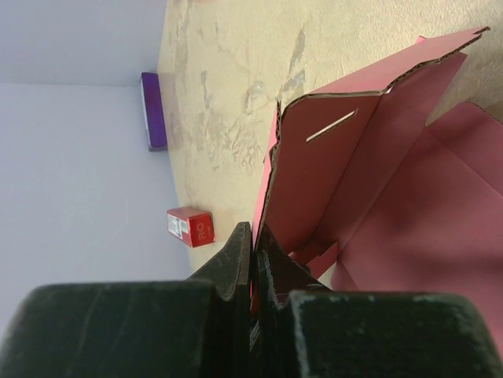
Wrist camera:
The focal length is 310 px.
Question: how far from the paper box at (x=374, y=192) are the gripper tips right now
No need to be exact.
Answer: My estimate: 0.08 m.

